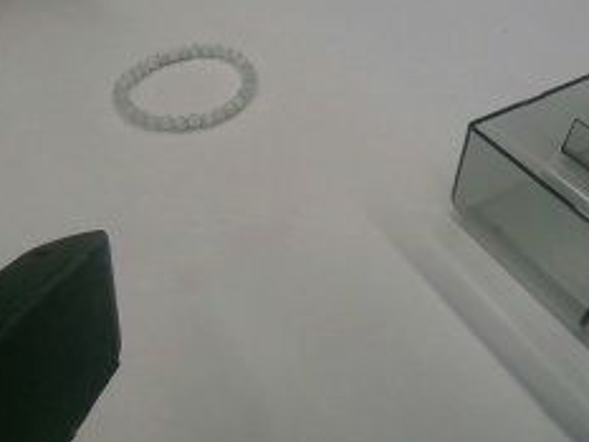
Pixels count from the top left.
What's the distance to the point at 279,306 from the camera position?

17.9 centimeters

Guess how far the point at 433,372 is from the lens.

16.4 centimeters

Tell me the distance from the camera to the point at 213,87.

26.1 centimeters

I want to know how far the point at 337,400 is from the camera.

15.8 centimeters

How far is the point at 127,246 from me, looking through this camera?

19.5 centimeters

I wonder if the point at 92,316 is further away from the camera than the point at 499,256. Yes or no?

no

